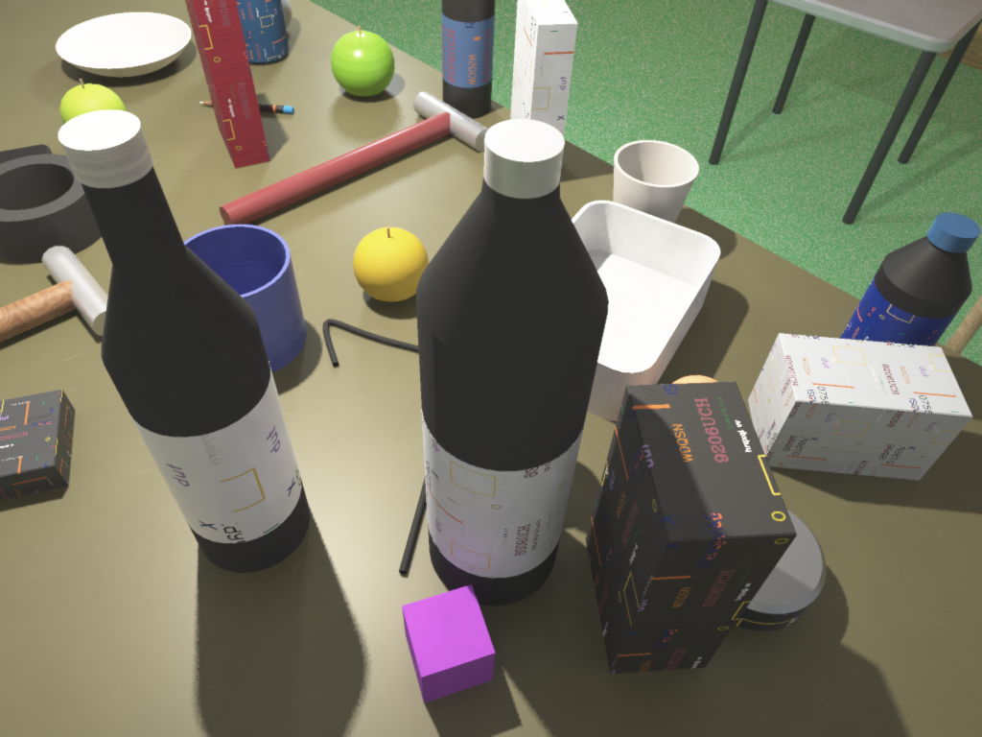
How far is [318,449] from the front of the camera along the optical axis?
55.5 cm

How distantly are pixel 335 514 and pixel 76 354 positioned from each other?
278 mm

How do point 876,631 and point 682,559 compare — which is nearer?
point 682,559

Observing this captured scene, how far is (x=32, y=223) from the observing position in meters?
0.654

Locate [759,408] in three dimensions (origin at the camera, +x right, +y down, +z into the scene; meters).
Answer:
(0.210, 0.031, 0.572)

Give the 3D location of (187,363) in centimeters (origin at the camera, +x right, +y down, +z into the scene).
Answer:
(-14.3, -0.2, 34.5)

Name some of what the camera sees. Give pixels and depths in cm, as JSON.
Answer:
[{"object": "box", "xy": [543, 61], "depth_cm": 69.9}, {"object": "cup", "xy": [653, 170], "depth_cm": 72.7}]

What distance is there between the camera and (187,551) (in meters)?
0.495

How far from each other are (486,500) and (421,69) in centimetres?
75.4

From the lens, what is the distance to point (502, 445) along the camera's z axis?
346 mm

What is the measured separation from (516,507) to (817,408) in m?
0.246

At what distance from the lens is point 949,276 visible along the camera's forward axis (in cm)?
52.7

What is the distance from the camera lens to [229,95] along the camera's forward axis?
74.2 centimetres

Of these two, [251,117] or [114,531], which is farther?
[251,117]

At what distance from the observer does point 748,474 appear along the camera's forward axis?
353mm

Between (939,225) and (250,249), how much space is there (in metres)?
0.527

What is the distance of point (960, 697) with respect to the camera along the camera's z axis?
44.9 cm

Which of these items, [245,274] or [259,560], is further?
[245,274]
